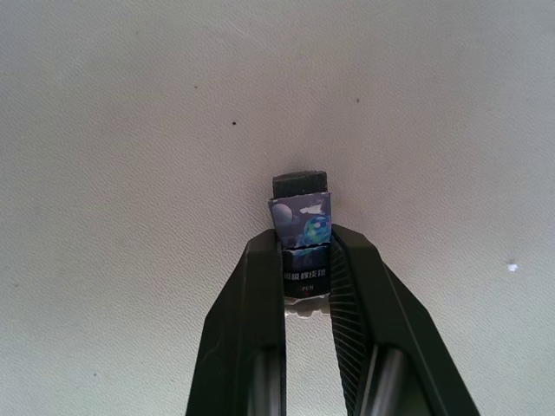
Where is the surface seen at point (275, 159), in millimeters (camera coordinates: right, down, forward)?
(1, -14, 97)

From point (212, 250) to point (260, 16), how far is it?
66mm

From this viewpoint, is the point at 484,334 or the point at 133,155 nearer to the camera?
the point at 133,155

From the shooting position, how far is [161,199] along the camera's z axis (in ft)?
0.315

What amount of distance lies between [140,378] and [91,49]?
0.096 m

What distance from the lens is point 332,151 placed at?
98mm

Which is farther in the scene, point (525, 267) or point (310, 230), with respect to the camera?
point (525, 267)

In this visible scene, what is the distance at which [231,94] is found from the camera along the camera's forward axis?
93 millimetres

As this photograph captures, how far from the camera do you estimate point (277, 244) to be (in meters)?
0.083

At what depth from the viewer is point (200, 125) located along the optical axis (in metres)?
0.094

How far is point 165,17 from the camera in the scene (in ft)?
0.292

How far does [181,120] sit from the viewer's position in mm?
93

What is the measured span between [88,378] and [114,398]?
10 millimetres

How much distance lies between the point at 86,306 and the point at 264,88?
0.269ft

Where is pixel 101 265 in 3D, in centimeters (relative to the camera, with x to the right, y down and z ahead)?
(-5.0, 1.7, 9.9)

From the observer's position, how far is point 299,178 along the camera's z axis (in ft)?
0.288

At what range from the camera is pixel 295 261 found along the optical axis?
0.292 ft

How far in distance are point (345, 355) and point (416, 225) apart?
4.9 cm

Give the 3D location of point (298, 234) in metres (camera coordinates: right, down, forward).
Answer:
(0.007, 0.007, 0.088)

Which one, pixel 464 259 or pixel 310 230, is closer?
pixel 310 230

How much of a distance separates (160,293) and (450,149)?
3.78 inches
